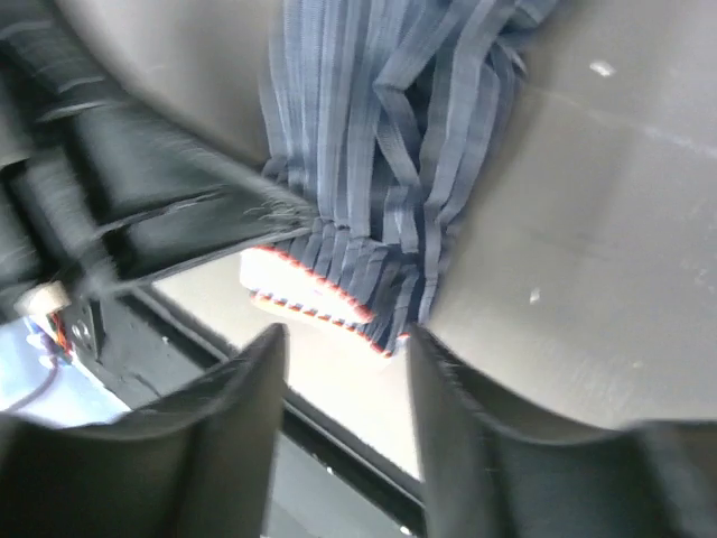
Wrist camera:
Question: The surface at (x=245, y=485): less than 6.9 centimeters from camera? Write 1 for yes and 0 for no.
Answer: 0

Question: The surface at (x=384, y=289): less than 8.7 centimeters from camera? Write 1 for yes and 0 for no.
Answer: 0

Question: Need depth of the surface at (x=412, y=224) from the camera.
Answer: 15.6 centimeters

